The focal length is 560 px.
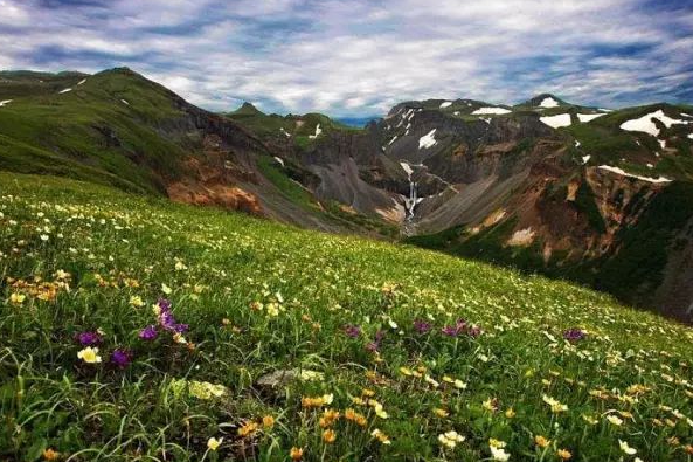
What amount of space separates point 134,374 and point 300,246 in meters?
18.1

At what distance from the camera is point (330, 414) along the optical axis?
4.89 meters

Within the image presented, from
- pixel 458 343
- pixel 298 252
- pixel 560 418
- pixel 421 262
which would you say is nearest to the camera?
pixel 560 418

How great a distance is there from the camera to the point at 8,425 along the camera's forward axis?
13.6ft

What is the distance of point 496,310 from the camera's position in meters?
14.9

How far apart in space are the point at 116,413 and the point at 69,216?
10.9 m

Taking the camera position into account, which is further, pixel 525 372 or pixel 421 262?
pixel 421 262

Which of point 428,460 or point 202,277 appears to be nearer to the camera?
point 428,460

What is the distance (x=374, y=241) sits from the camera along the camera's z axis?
4021 centimetres

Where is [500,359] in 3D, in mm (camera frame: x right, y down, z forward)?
(2376, 1983, 8708)

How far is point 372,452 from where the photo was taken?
5003 millimetres

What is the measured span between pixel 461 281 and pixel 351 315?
46.7 feet

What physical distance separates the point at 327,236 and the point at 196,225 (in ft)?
40.3

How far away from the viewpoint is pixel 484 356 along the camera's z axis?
8455mm

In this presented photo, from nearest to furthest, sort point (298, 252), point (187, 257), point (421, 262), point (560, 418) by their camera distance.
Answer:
1. point (560, 418)
2. point (187, 257)
3. point (298, 252)
4. point (421, 262)

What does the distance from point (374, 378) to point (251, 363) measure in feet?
4.89

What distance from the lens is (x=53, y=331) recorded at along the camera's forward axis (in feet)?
19.7

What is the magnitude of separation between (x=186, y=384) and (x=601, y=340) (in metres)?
10.7

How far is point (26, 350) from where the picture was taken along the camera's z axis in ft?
18.1

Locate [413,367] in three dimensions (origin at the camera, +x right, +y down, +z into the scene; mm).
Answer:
(869, 1786, 7357)

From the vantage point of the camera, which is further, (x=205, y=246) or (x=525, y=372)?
(x=205, y=246)

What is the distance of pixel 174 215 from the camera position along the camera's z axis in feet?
88.4

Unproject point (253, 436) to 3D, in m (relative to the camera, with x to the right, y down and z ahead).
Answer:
(-0.84, 1.84, 5.03)
